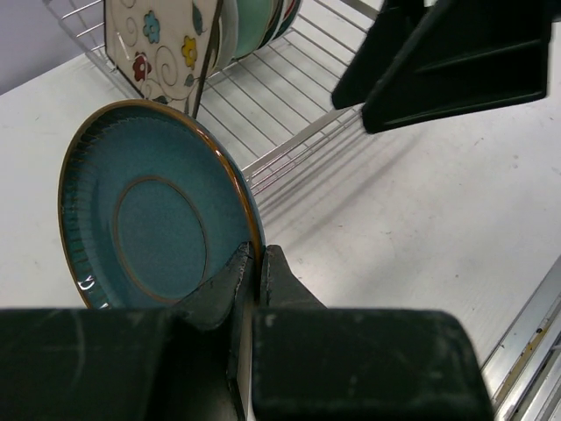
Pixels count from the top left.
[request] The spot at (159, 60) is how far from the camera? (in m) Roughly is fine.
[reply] 0.42
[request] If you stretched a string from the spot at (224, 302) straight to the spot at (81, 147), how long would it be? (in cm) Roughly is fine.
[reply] 15
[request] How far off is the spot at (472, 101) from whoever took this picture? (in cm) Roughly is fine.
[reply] 16
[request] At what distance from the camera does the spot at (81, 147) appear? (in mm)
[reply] 185
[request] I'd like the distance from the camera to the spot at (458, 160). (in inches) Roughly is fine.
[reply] 18
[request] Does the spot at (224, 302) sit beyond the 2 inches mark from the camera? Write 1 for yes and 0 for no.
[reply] 1
